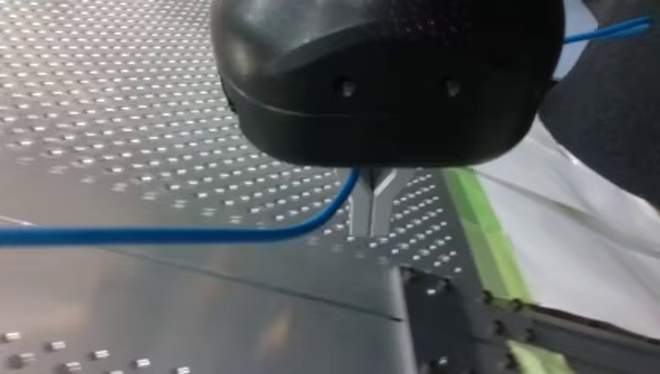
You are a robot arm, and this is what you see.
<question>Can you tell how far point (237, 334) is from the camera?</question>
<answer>0.27 m</answer>
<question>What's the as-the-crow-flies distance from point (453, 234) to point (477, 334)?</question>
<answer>0.11 m</answer>
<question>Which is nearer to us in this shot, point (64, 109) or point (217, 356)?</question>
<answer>Point (217, 356)</answer>
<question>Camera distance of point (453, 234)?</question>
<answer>0.44 m</answer>
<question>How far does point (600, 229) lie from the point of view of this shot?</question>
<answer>0.60 m</answer>
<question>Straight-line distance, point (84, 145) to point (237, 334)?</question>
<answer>0.18 m</answer>
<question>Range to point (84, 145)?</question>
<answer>0.34 m</answer>
